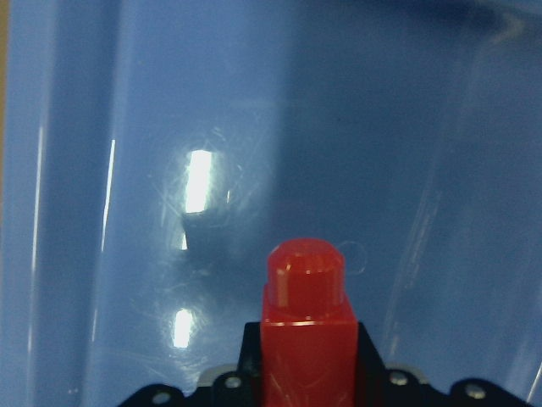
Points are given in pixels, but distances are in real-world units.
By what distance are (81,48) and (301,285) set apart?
0.380ft

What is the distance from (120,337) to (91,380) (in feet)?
0.10

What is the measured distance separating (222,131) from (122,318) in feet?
0.35

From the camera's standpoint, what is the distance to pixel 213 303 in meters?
0.20

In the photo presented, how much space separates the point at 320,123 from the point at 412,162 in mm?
46

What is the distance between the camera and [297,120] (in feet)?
0.57

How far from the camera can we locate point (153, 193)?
17.9cm

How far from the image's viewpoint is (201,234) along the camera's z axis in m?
0.19

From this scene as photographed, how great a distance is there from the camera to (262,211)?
185 mm

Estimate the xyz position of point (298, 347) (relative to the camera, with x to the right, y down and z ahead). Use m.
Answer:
(0.007, 0.047, 0.130)

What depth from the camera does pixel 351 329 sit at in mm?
130

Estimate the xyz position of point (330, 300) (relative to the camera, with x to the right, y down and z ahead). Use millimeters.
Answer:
(18, 33, 134)

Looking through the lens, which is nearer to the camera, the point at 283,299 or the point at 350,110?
the point at 283,299

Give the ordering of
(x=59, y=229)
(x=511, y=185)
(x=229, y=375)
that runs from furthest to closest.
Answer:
(x=511, y=185) → (x=59, y=229) → (x=229, y=375)

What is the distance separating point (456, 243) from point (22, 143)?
18.9 cm

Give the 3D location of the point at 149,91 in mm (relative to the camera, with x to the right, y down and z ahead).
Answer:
(-54, -47, 166)

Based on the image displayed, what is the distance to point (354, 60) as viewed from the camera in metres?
0.17

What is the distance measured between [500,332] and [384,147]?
0.398 feet

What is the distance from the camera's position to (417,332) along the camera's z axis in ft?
0.68

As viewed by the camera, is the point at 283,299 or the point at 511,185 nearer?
the point at 283,299

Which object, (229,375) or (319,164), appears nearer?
(229,375)

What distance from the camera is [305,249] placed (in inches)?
5.47

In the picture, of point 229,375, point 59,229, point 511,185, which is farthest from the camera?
point 511,185
